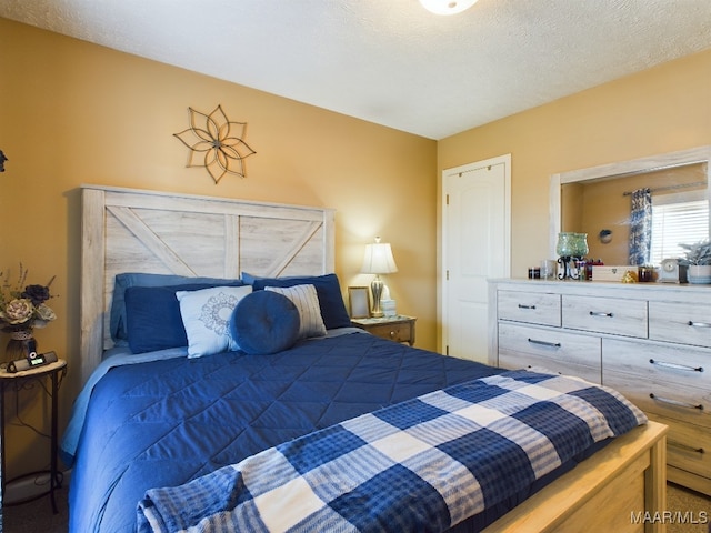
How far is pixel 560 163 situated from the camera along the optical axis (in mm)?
3000

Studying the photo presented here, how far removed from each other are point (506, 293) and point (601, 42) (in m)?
1.67

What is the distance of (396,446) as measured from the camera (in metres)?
0.91

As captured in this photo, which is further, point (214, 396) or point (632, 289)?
point (632, 289)

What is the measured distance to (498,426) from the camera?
1032 millimetres

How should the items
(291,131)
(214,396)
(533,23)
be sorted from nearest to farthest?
(214,396)
(533,23)
(291,131)

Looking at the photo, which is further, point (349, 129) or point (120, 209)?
point (349, 129)

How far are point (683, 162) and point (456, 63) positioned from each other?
158cm

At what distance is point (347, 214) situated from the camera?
3340 millimetres

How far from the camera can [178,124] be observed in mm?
2500

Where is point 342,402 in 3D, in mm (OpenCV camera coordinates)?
(-44, 469, 1284)

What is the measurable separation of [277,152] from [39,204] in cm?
153

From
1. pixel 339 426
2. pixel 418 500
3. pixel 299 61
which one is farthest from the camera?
pixel 299 61

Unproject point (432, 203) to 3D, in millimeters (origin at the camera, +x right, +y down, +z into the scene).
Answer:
(825, -670, 3980)

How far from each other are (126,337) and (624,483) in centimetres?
238

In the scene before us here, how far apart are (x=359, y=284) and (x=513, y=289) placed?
52.2 inches

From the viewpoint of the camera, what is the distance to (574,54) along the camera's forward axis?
2.35m

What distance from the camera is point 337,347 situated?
6.79ft

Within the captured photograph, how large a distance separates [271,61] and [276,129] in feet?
1.88

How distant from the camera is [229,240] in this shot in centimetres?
258

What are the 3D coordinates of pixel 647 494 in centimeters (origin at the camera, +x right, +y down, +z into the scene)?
(103, 81, 132)

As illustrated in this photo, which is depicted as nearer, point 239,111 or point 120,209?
point 120,209

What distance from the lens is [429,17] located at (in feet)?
6.48
